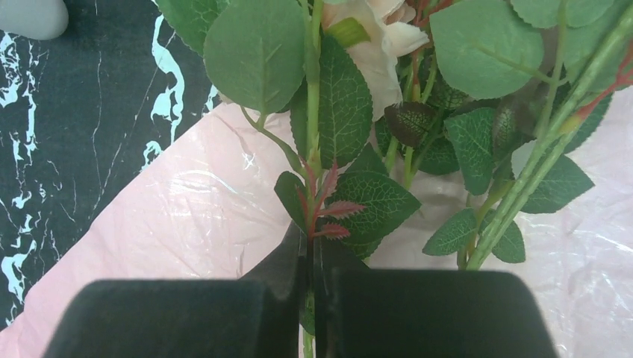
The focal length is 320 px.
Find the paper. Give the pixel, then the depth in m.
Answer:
[186,224], 0.198 m

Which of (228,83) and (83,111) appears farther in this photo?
(83,111)

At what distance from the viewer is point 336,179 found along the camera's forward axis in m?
0.115

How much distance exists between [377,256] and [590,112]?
10.4 cm

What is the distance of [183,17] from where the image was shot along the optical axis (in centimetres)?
10.5

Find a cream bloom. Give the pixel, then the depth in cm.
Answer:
(372, 45), 11.3 cm

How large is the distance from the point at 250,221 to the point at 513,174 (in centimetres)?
13.0

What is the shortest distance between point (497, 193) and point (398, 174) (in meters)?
0.042

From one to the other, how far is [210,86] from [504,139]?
0.493ft

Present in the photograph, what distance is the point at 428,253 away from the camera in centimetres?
13.2

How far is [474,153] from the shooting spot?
0.116 m

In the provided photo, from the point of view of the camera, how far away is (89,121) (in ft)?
0.700

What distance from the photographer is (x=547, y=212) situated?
0.124 metres

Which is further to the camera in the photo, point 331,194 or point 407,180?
point 407,180

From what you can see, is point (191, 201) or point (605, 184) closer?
point (605, 184)

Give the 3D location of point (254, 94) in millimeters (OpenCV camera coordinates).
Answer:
(-21, -29, 107)

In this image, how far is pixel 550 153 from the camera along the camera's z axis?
11.3cm

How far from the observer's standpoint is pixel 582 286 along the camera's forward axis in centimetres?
14.2

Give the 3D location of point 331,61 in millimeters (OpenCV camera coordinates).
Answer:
(5, -40, 107)
